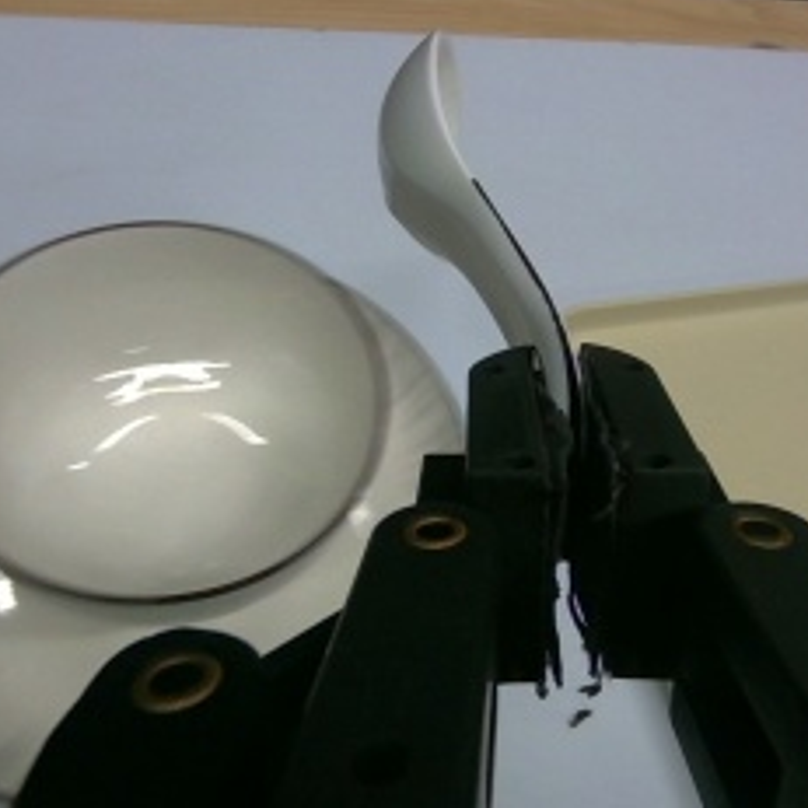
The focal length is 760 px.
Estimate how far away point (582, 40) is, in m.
0.503
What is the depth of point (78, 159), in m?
0.314
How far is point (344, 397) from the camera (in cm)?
21.9
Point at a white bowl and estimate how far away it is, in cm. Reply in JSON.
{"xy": [152, 393], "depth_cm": 23.3}
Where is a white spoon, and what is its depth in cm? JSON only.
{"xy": [442, 211], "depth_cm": 12.0}
